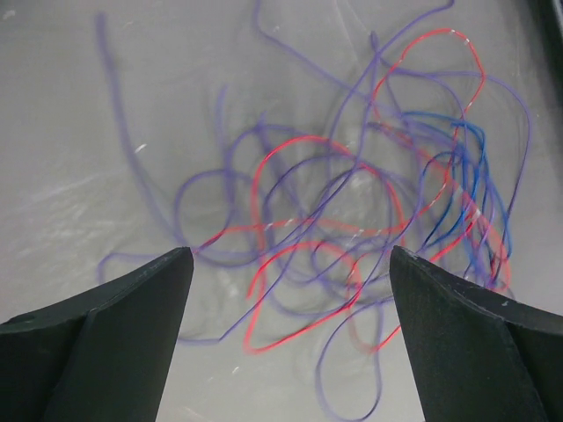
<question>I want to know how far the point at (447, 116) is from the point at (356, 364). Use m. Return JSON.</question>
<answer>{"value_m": 0.217}</answer>
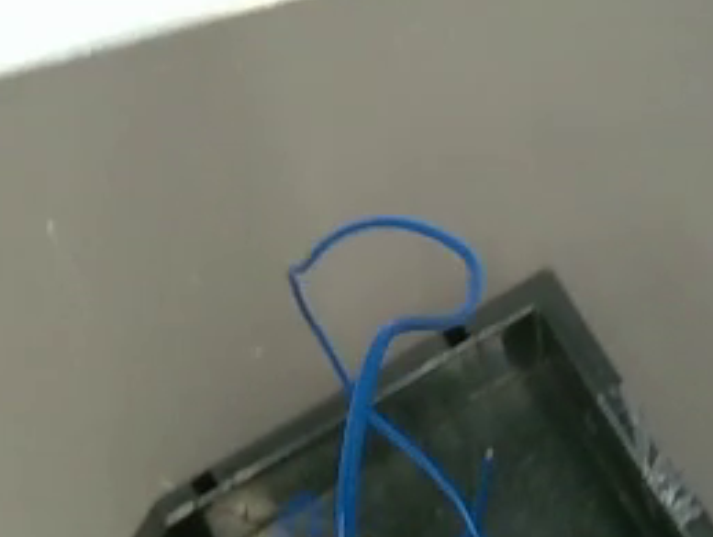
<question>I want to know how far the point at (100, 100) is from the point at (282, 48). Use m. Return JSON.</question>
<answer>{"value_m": 0.079}</answer>
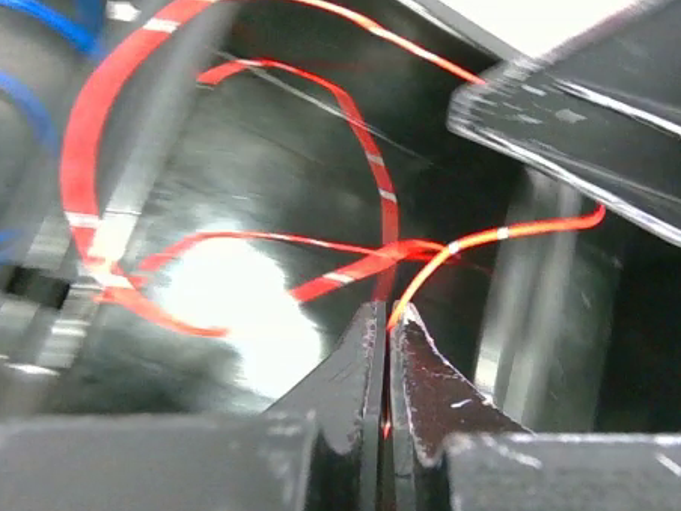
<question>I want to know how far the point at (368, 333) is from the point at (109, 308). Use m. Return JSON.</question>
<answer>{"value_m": 0.117}</answer>
